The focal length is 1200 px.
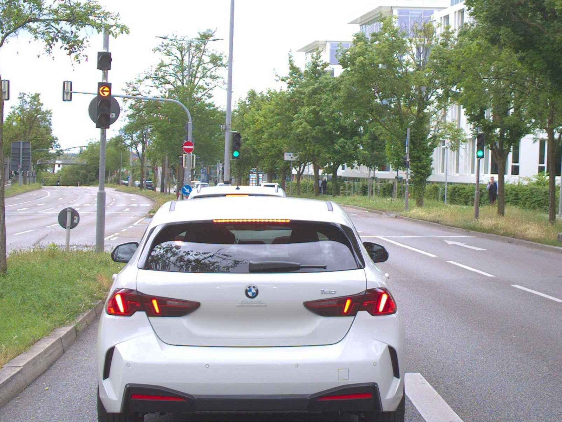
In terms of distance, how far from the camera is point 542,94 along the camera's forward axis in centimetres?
3769

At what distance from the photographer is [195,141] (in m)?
58.2

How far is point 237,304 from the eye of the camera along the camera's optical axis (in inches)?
256

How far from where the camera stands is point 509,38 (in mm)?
33227

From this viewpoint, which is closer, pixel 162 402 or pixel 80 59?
pixel 162 402

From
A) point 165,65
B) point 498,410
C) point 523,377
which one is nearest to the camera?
point 498,410

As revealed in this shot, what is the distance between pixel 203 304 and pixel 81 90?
53.0m

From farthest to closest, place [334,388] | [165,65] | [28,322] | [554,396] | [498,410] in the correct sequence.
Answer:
1. [165,65]
2. [28,322]
3. [554,396]
4. [498,410]
5. [334,388]

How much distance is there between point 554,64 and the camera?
105 ft

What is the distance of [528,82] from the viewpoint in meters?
39.0

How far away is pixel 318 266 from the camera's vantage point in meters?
6.56

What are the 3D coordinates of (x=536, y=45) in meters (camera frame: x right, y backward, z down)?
(7.13, -33.54, -4.57)

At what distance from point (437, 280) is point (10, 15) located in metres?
8.74

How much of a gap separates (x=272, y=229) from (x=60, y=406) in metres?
2.69

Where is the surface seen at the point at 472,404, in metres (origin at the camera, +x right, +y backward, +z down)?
(1.39, -8.70, 1.39)

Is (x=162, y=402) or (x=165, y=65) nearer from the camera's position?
(x=162, y=402)

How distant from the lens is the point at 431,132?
64881 mm

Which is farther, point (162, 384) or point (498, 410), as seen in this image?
point (498, 410)

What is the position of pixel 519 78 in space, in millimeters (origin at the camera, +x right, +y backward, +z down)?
(7765, -39153, -4271)

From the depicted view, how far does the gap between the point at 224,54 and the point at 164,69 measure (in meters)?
4.19

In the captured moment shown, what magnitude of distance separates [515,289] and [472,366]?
8.52 meters

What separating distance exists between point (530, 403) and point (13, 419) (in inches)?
146

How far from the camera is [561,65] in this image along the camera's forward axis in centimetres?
3326
